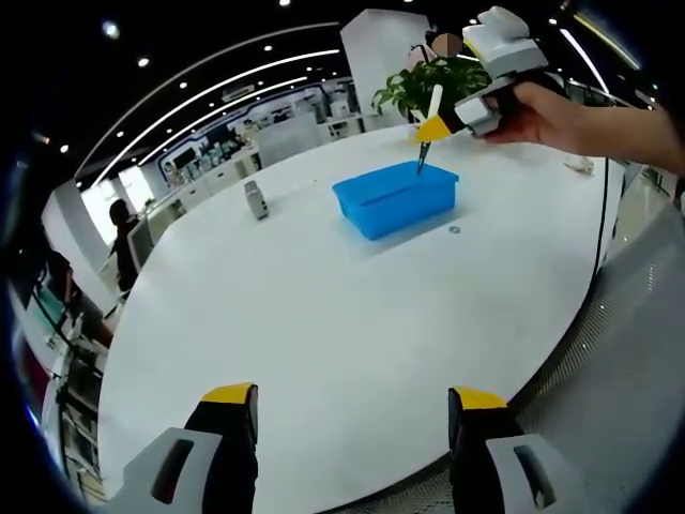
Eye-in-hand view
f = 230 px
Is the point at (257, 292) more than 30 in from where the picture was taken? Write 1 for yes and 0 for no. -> 0
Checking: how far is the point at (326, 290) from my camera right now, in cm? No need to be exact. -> 26 cm.
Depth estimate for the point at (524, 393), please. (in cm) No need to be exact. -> 12 cm.
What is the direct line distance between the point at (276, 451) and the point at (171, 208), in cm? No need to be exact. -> 371 cm.
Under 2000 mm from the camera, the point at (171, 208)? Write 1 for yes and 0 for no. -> 0
